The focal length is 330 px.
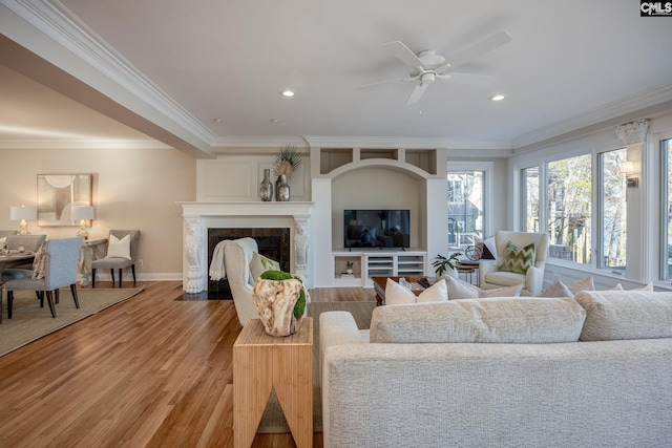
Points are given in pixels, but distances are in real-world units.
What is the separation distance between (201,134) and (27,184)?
3.62m

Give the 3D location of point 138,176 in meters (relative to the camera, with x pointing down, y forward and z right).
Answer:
(-0.84, 5.88, -3.51)

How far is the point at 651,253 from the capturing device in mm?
3639

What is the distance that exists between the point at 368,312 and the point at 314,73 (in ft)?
9.10

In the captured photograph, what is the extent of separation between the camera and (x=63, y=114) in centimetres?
428

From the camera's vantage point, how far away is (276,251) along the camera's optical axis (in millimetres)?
5574

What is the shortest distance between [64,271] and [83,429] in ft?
9.05

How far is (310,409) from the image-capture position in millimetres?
1592

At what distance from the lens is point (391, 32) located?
2.31 m

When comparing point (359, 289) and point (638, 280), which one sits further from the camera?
point (359, 289)

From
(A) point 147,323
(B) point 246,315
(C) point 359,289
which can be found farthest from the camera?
(C) point 359,289

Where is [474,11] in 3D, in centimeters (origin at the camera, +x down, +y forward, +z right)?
(-134, 209, 87)

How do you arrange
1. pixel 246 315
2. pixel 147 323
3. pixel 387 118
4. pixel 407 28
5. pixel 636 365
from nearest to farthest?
pixel 636 365
pixel 407 28
pixel 246 315
pixel 147 323
pixel 387 118

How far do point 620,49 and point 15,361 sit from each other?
546 centimetres

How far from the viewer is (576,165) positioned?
4.80 m

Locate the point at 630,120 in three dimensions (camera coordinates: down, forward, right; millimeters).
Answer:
(-1181, 3764, 3346)

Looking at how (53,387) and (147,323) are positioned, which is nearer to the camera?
(53,387)

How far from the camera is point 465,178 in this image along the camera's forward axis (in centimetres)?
628

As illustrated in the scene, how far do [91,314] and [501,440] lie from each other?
445cm

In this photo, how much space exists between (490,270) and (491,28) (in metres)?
3.18

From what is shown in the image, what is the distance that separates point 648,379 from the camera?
1.29 m

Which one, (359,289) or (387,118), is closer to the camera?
(387,118)

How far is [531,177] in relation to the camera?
5.73 meters
